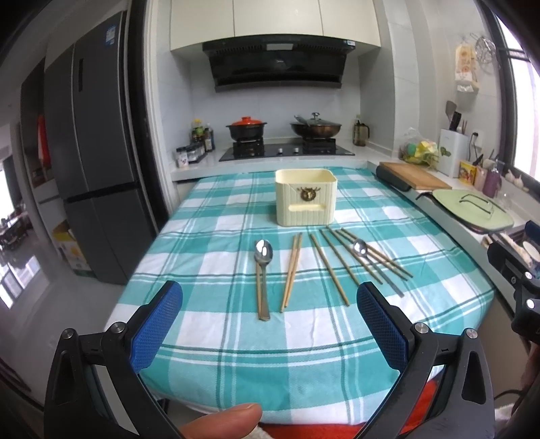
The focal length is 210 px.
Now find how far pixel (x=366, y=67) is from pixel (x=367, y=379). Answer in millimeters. 1672 mm.
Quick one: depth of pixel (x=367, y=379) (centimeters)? 20.3 cm.
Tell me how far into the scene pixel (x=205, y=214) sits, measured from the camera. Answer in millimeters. 657 mm.
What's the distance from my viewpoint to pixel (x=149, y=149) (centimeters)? 84.2 cm.
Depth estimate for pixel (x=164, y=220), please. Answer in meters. 1.036 m.
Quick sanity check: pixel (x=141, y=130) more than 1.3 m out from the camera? No.
